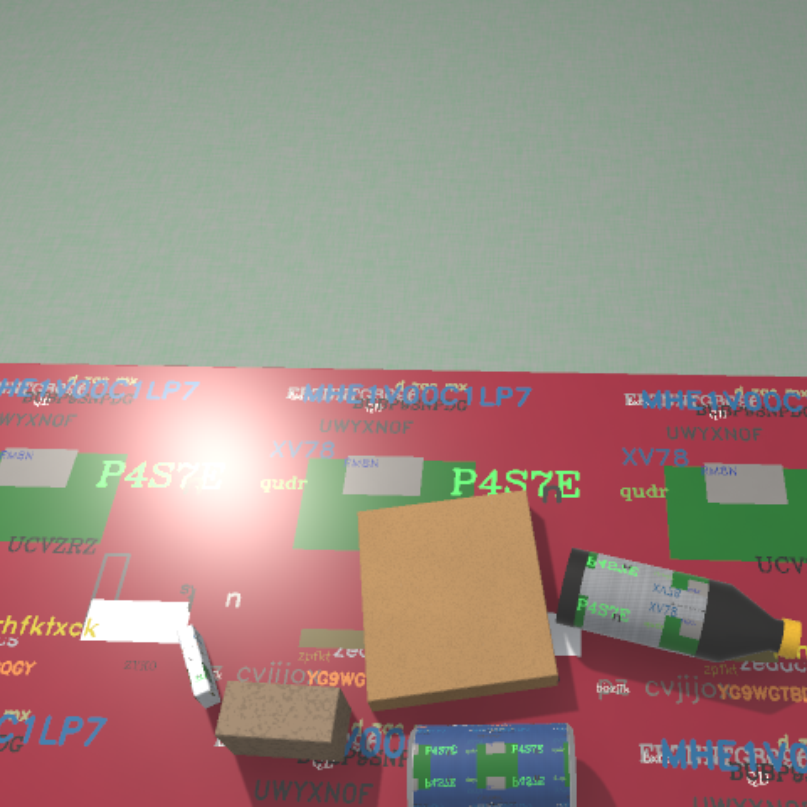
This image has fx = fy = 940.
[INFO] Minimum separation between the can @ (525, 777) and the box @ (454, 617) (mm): 27
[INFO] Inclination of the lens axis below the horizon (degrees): 55
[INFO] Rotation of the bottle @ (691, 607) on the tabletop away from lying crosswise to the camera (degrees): 18
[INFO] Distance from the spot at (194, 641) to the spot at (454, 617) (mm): 214
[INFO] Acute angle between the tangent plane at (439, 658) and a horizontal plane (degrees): 0
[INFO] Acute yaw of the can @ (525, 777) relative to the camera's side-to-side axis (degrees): 3
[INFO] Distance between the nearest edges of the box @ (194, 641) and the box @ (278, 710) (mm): 20
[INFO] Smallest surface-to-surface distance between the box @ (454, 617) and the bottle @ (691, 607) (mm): 6
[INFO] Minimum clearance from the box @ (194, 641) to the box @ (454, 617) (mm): 123
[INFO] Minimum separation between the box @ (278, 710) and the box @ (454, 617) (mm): 17
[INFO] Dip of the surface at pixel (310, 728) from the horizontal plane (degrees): 0
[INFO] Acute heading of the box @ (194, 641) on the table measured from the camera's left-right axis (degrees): 69
